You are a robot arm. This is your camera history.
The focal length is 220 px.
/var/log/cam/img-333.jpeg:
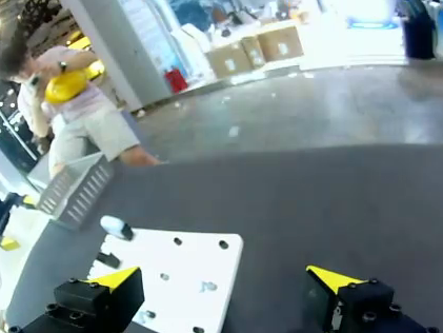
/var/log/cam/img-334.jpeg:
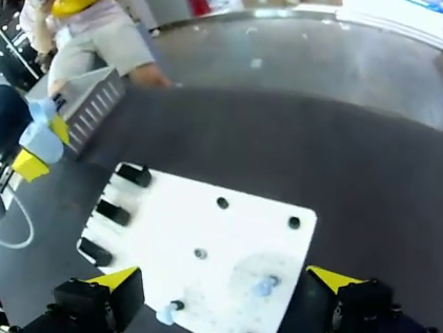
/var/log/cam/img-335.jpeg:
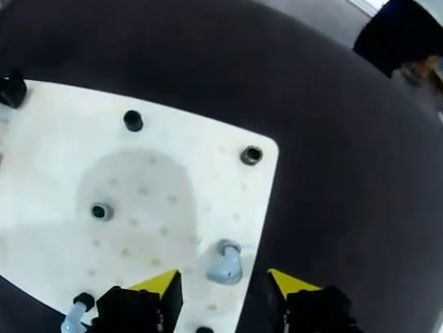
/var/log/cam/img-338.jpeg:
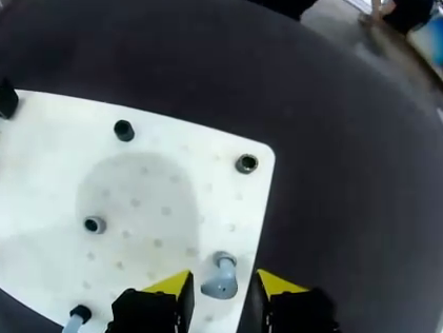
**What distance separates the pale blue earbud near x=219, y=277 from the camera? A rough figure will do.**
About 95 mm.

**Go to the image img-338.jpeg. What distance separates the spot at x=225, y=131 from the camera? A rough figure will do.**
About 150 mm.

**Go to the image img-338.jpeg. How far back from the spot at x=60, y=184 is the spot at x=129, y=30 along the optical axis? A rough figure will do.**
44 mm, approximately.

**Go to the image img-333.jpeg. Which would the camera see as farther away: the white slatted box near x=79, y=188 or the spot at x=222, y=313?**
Probably the white slatted box near x=79, y=188.

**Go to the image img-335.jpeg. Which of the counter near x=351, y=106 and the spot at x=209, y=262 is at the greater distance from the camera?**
Looks like the counter near x=351, y=106.

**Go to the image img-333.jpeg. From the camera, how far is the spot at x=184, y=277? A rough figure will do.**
Estimated at 277 mm.

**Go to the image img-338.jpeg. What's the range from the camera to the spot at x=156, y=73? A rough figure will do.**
I'd estimate 153 mm.

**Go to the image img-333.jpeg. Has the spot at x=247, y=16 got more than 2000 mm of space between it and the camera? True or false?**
True

